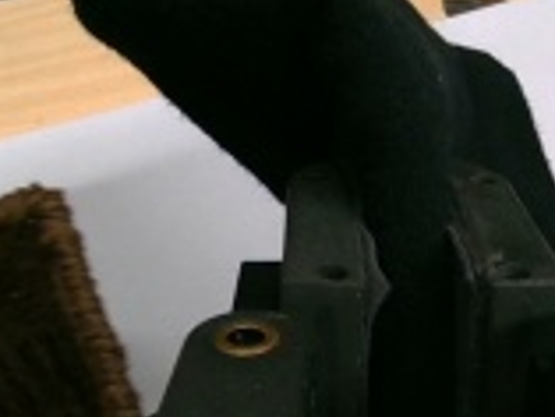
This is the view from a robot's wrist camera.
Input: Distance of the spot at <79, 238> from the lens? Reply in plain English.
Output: The estimated depth of the spot at <79, 238> from the camera is 9.0 in.
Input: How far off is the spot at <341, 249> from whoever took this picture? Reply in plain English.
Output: In this image, the depth of the spot at <341, 249> is roughly 3.5 in.
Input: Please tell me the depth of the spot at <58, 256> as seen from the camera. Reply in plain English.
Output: Relative to the camera, the spot at <58, 256> sits at a depth of 8.9 in.
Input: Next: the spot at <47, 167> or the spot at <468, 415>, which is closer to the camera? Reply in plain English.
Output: When the spot at <47, 167> and the spot at <468, 415> are compared by distance to the camera, the closer is the spot at <468, 415>.
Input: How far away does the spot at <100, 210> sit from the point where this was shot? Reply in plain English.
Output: The z-distance from the camera to the spot at <100, 210> is 14.5 in.
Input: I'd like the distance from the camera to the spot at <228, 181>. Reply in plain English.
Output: In this image, the depth of the spot at <228, 181> is roughly 15.1 in.
